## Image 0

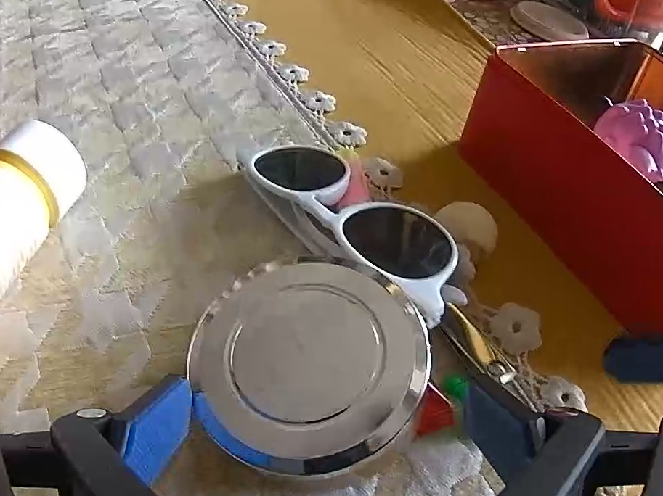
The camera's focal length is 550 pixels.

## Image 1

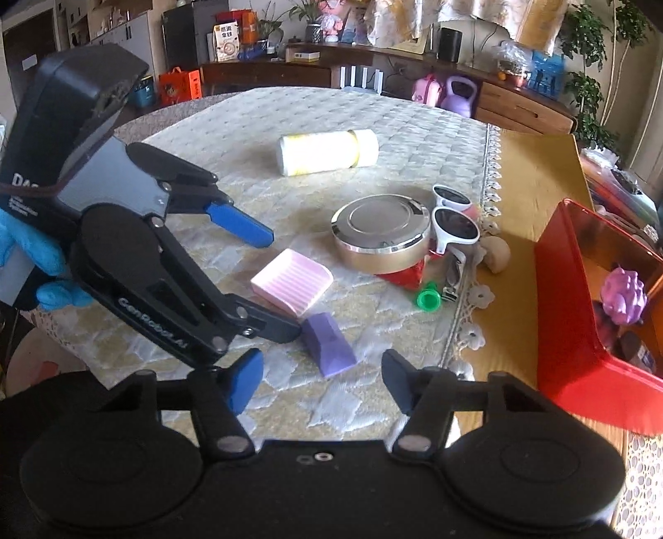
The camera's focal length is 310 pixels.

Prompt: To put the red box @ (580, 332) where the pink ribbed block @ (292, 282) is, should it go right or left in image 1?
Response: Left.

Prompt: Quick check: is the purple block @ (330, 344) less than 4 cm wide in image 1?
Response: Yep.

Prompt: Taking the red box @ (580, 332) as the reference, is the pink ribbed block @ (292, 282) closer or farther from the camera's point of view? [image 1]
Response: Farther.

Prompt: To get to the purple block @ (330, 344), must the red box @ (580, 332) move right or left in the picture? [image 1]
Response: Left.

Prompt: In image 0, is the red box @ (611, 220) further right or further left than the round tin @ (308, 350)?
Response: Right.

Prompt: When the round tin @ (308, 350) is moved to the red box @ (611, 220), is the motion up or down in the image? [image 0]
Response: Up.

